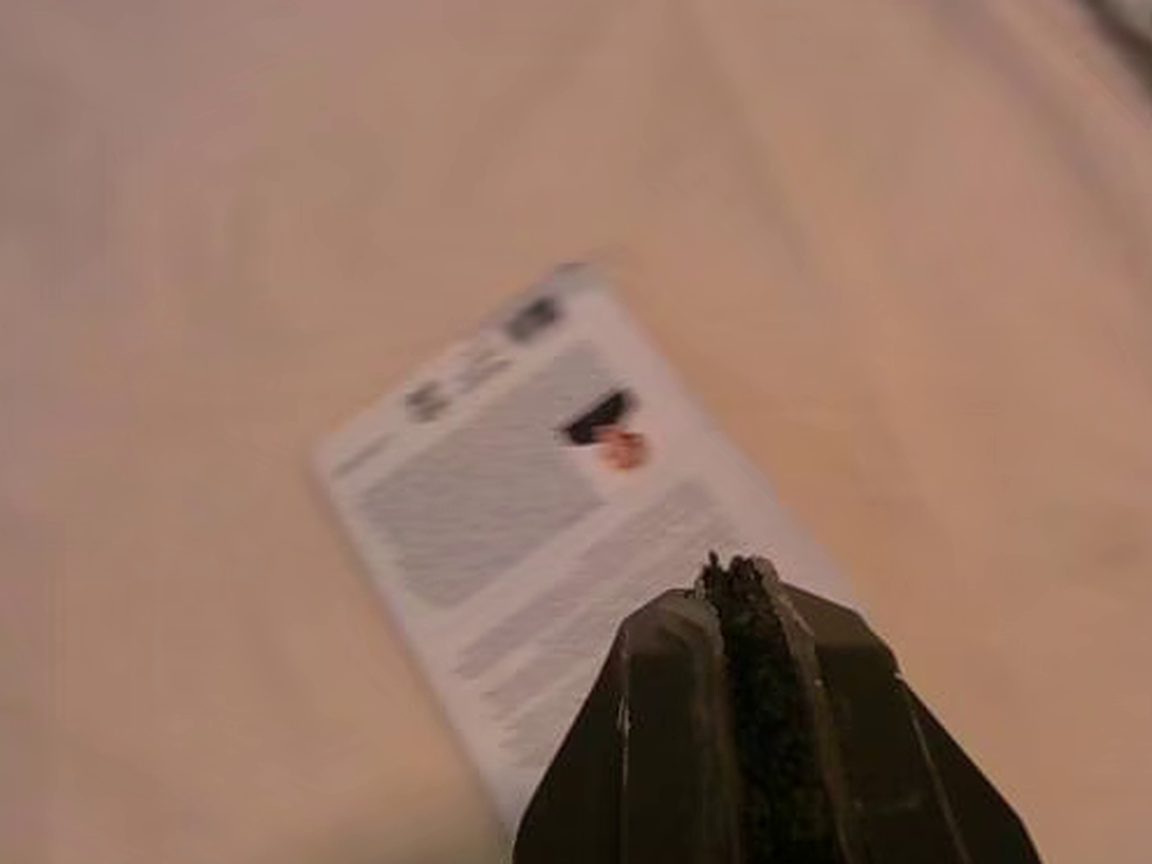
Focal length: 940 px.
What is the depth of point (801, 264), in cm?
34.7
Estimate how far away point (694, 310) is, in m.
0.345
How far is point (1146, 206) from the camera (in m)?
0.335
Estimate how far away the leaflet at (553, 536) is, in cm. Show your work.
Actual size ≈ 12.4 cm
Edges: (406, 634), (715, 429)
Apparent size = sqrt((715 - 406)^2 + (634 - 429)^2) = 371 px
Depth = focal length * actual size / apparent size = 940 * 12.4 / 371 = 31.4 cm
